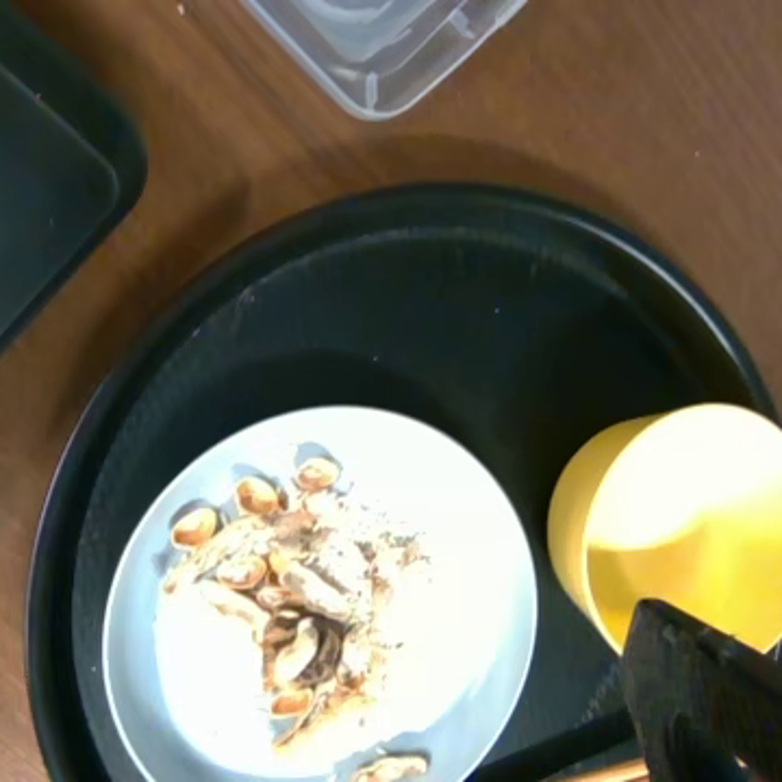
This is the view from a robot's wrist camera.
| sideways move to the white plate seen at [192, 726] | 0.040 m left. |
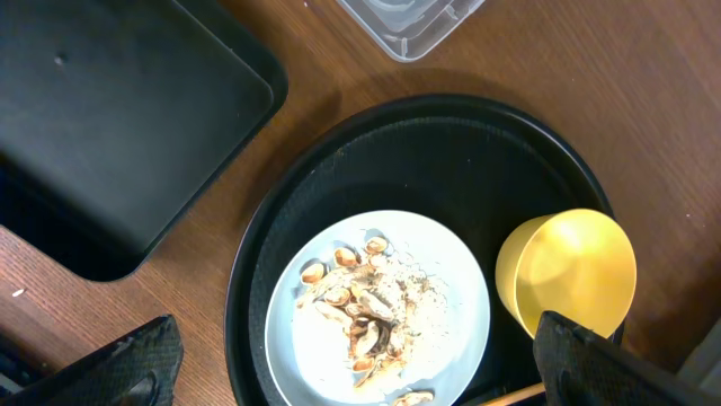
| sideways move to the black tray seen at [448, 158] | 0.076 m right. |
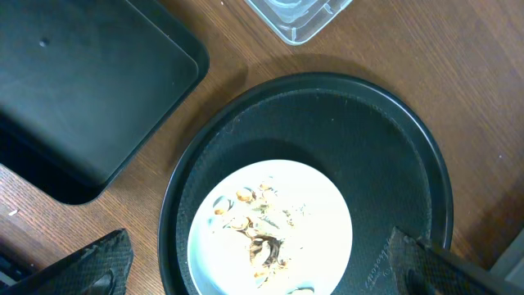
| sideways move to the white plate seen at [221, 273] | 0.046 m left. |
